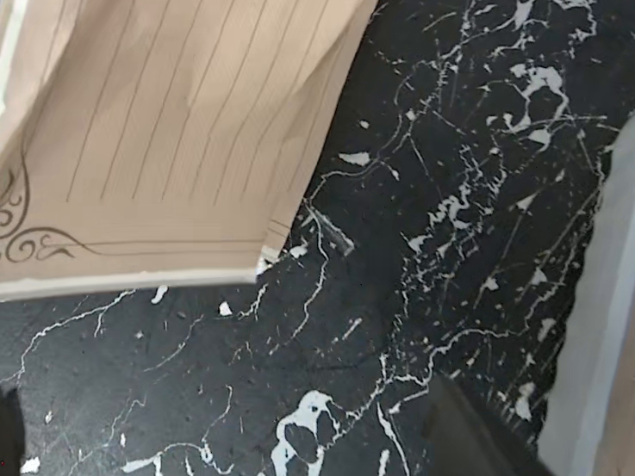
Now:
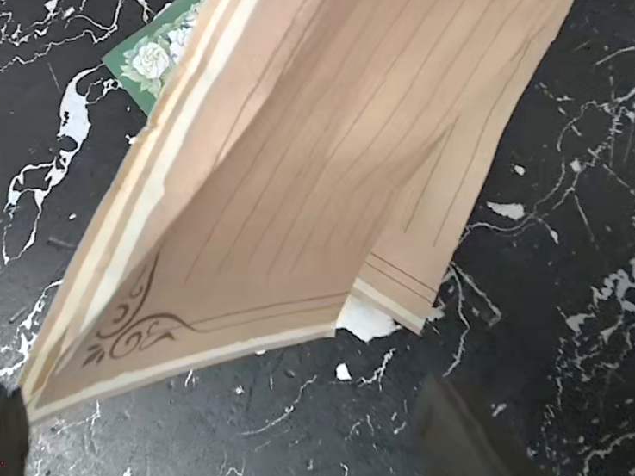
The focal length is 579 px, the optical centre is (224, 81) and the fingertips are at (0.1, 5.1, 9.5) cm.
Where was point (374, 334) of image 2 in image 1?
[250, 274]
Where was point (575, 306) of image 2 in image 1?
[415, 230]
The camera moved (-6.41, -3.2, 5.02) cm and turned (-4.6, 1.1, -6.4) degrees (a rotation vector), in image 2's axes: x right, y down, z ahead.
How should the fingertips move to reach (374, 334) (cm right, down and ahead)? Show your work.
In image 1: (250, 274)
Lens distortion: small
Corrected for the turn = (250, 274) rotated by (4.6, -1.1, 6.4) degrees = (220, 225)
Parallax in x = 220 - 374 = -154 px
Pixels from centre = 220 - 224 = -4 px
Depth = (focal length * move right - pixels from centre * move ahead) / parallax = (579 * (-6.41) - (-4) * 5.02) / (-154) = (-3711.39 - (-20.08)) / (-154) = -3691.31 / (-154) = 24.0 cm
Right of the camera ≈ 6.3 cm
Down from the camera ≈ 9.8 cm
Offset = (right, down, depth) - fingertips = (6.3, 9.8, 24.0) - (0.1, 5.1, 9.5) = (6.2, 4.7, 14.5) cm
Between the fingers? no
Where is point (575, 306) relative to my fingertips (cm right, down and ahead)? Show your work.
In image 1: (415, 230)
Lens distortion: small
Corrected for the turn = (415, 230) rotated by (4.6, -1.1, 6.4) degrees = (385, 200)
Parallax in x = 385 - 575 = -190 px
Pixels from centre = 385 - 224 = 161 px
Depth = (focal length * move right - pixels from centre * move ahead) / parallax = (579 * (-6.41) - 161 * 5.02) / (-190) = (-3711.39 - 808.22) / (-190) = -4519.61 / (-190) = 23.8 cm
Right of the camera ≈ 14.5 cm
Down from the camera ≈ 8.6 cm
Offset = (right, down, depth) - fingertips = (14.5, 8.6, 23.8) - (0.1, 5.1, 9.5) = (14.4, 3.5, 14.3) cm
Between the fingers? no
